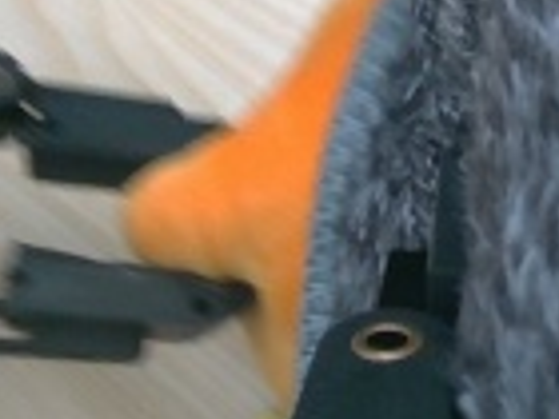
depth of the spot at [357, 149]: 100 millimetres
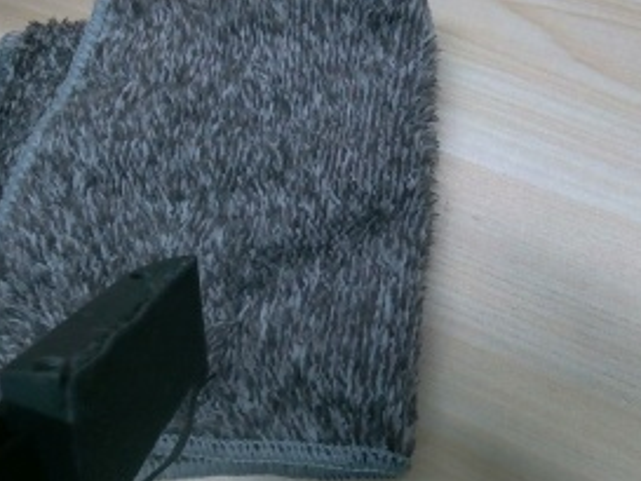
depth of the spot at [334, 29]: 172 millimetres
